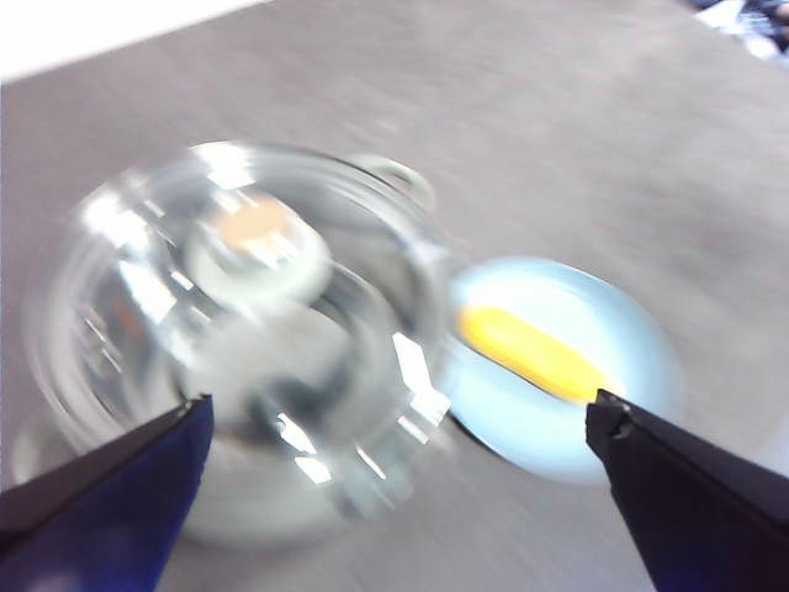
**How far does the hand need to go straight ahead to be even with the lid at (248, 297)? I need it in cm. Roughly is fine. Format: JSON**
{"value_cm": 17}

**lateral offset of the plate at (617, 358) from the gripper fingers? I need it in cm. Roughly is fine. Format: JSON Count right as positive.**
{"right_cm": 18}

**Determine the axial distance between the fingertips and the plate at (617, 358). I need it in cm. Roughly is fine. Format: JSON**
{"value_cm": 32}

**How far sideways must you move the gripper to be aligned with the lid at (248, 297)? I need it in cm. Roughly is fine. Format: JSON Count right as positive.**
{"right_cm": -8}

